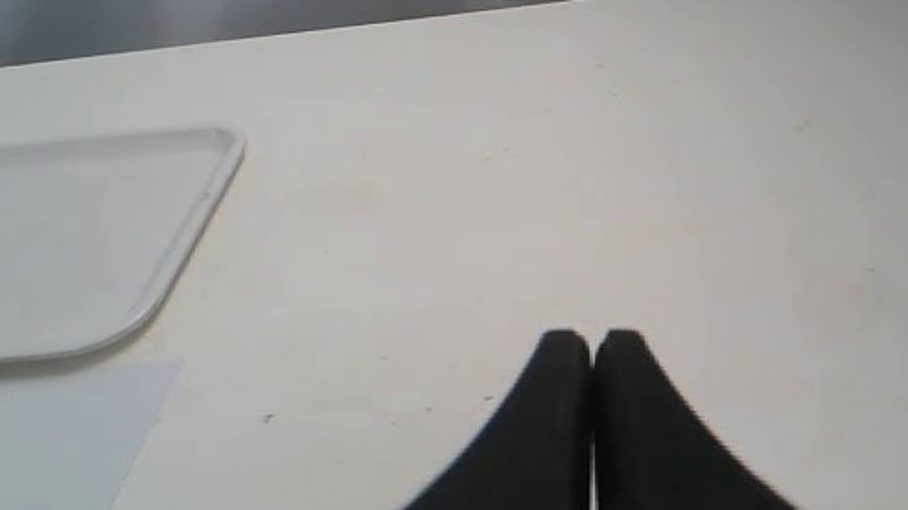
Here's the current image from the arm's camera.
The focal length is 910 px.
Q: Along the approach axis only, how far from the fingertips to the paper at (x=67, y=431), in centimeters?
A: ~21.1 cm
Q: How far should the hand move laterally to line up with the paper, in centimeters?
A: 20.3 cm left
